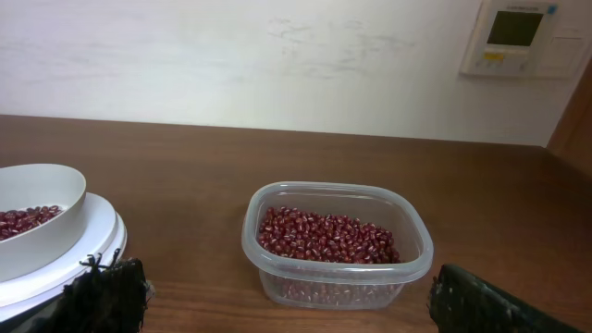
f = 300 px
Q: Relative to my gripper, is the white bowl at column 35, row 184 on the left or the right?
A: Left
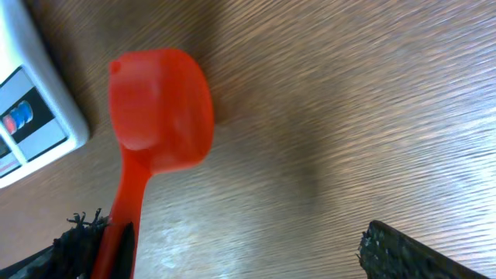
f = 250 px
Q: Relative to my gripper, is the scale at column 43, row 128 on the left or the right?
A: Left
